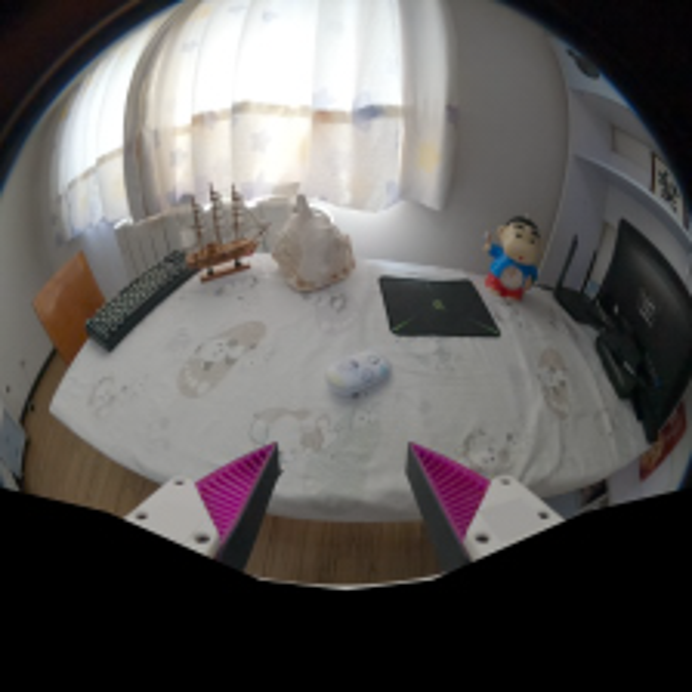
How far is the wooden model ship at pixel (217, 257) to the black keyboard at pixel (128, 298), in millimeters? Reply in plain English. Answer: As the crow flies, the wooden model ship at pixel (217, 257) to the black keyboard at pixel (128, 298) is 247 millimetres.
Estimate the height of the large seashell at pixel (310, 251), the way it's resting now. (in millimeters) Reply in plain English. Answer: The large seashell at pixel (310, 251) rises 135 millimetres from the table.
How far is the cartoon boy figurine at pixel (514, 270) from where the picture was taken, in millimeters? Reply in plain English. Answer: By my estimate, the cartoon boy figurine at pixel (514, 270) is 564 millimetres from the camera.
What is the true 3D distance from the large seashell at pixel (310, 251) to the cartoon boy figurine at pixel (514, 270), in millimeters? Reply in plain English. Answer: The estimated distance from the cartoon boy figurine at pixel (514, 270) to the large seashell at pixel (310, 251) is 497 millimetres.
